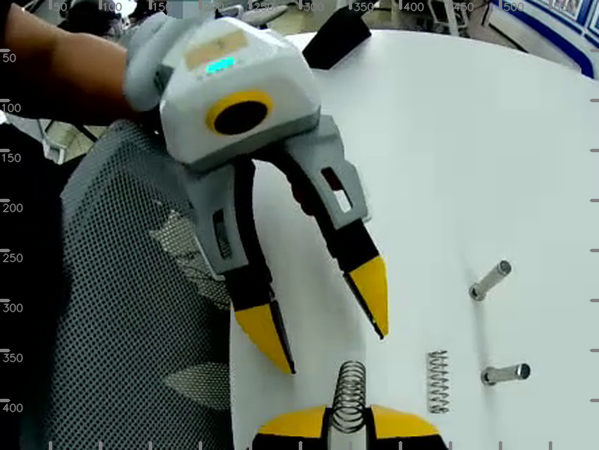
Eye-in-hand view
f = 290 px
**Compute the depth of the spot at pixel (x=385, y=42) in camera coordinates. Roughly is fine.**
That's 20 inches.

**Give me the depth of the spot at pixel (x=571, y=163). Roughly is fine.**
Maybe 11 inches.

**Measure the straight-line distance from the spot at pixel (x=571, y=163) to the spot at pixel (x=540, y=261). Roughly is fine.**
About 9 inches.

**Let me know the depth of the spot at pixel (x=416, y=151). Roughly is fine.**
It's roughly 12 inches from the lens.

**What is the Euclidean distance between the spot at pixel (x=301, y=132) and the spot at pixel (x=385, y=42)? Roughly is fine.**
It comes to 21 inches.

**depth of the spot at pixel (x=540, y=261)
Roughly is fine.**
Somewhere near 8 inches.

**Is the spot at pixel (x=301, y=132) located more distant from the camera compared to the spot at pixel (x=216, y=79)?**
Yes

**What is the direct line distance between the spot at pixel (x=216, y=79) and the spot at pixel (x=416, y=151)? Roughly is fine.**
Somewhere around 11 inches.

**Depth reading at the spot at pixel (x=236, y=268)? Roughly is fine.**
6 inches.

